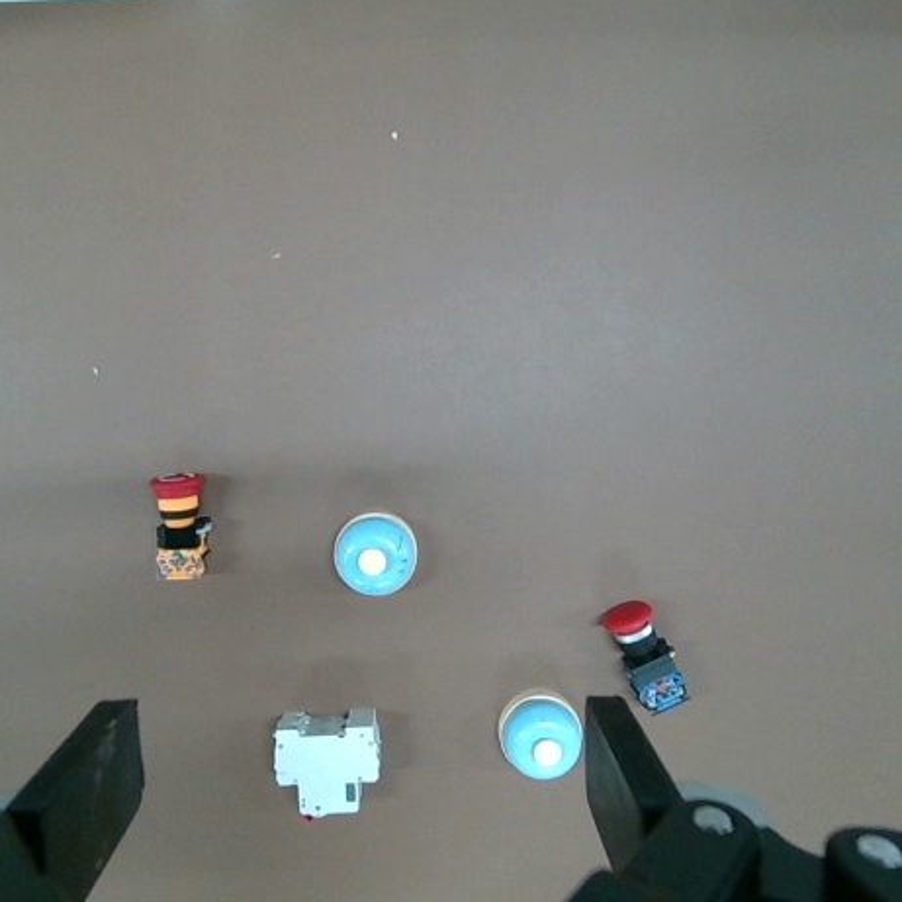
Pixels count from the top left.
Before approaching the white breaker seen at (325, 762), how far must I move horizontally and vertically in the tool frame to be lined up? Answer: The in-plane displacement from the gripper axis to the white breaker seen at (325, 762) amounts to 4.9 cm left and 22.9 cm down.
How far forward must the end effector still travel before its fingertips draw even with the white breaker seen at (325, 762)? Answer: The approach depth from the fingertips to the white breaker seen at (325, 762) is about 37.7 cm.
